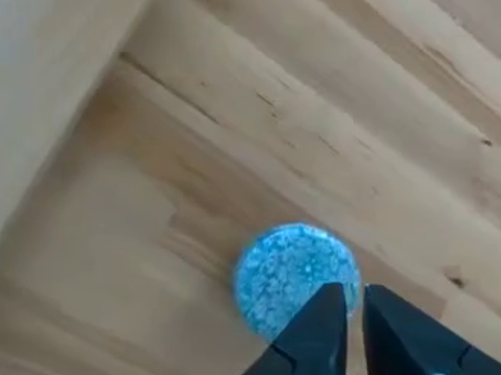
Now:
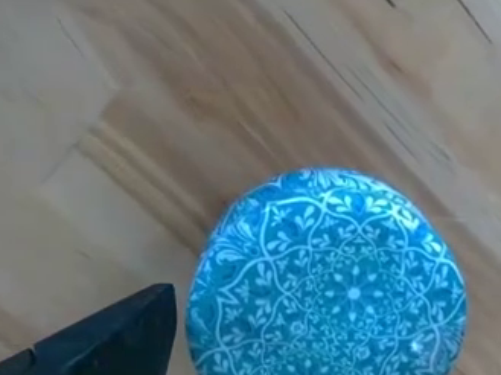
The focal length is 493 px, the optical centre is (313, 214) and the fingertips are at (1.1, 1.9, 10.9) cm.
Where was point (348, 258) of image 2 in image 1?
[302, 254]
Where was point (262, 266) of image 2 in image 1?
[268, 264]
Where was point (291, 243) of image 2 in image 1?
[278, 252]
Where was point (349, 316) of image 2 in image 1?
[308, 279]
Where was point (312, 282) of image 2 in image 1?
[290, 267]
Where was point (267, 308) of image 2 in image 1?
[274, 283]
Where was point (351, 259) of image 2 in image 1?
[303, 254]
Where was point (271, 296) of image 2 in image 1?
[275, 276]
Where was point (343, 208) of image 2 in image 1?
[295, 233]
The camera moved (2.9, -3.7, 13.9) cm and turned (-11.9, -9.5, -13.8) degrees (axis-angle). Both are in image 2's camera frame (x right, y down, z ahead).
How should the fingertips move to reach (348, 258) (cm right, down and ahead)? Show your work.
Match in image 1: (302, 254)
Lens distortion: small
Corrected for the turn = (302, 254) rotated by (11.9, 9.5, 13.8) degrees = (387, 158)
Parallax in y = 158 - 258 = -100 px
Pixels from centre = 158 - 214 = -56 px
Depth = (focal length * move down - pixels from centre * move ahead) / parallax = (493 * (-3.7) - (-56) * 13.9) / (-100) = (-1824.1 - (-778.4)) / (-100) = -1045.7 / (-100) = 10.5 cm
Right of the camera = (x - centre x) * depth / focal length = (348 - 313) * 10.5 / 493 = 0.7 cm
Down from the camera = (y - centre y) * depth / focal length = (258 - 214) * 10.5 / 493 = 0.9 cm
From the fingertips = (right, down, depth) - fingertips = (0.7, 0.9, 10.5) - (1.1, 1.9, 10.9) = (-0.4, -1.0, -0.4) cm
Between the fingers? maybe
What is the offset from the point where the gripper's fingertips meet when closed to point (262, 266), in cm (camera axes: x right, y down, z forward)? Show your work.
Match in image 1: (268, 264)
Lens distortion: small
Corrected for the turn = (268, 264) rotated by (11.9, 9.5, 13.8) degrees = (351, 160)
Parallax in y = 160 - 266 = -106 px
Pixels from centre = 160 - 214 = -54 px
Depth = (focal length * move down - pixels from centre * move ahead) / parallax = (493 * (-3.7) - (-54) * 13.9) / (-106) = (-1824.1 - (-750.6)) / (-106) = -1073.5 / (-106) = 10.1 cm
Right of the camera = (x - centre x) * depth / focal length = (262 - 313) * 10.1 / 493 = -1.0 cm
Down from the camera = (y - centre y) * depth / focal length = (266 - 214) * 10.1 / 493 = 1.1 cm
From the fingertips = (right, down, depth) - fingertips = (-1.0, 1.1, 10.1) - (1.1, 1.9, 10.9) = (-2.1, -0.8, -0.8) cm
Between the fingers? maybe
